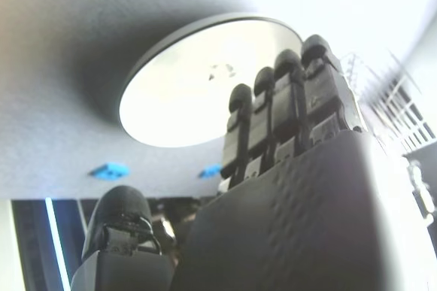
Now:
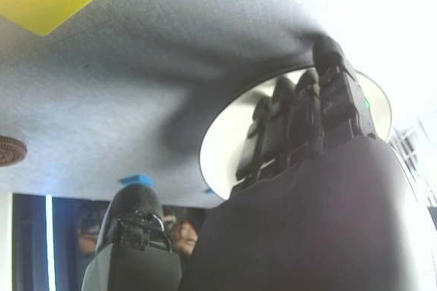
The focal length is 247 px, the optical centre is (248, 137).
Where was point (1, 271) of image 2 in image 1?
[14, 275]
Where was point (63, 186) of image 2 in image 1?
[26, 175]
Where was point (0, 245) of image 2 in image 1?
[8, 253]
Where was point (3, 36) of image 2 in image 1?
out of view
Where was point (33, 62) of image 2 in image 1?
out of view
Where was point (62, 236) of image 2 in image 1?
[69, 236]
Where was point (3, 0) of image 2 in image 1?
out of view
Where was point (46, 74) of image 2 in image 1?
out of view
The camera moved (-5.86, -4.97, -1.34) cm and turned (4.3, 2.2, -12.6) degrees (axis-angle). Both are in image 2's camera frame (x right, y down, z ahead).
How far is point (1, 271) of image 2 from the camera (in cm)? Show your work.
Same point in image 1: (14, 275)
Lens distortion: too large to triangulate
Depth by eye ≈ 40.4 cm
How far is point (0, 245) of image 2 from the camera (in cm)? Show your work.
Same point in image 1: (8, 253)
Lens distortion: too large to triangulate
Depth by eye ≈ 41.8 cm
